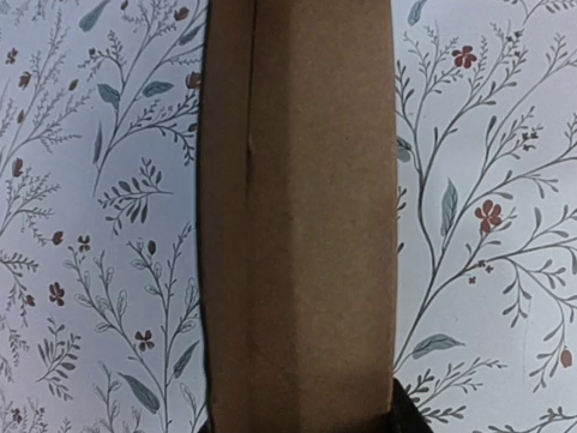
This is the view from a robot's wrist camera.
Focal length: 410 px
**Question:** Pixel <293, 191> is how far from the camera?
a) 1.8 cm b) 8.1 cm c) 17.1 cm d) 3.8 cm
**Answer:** b

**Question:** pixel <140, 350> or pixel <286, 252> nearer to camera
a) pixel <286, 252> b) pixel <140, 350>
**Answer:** a

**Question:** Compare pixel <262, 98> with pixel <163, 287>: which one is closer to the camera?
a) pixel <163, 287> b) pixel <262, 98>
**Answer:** b

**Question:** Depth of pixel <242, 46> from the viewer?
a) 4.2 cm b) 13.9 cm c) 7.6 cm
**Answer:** c

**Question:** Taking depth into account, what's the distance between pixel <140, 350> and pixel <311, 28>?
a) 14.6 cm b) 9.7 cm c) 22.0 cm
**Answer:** c

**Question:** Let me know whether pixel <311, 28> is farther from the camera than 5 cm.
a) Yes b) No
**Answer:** a

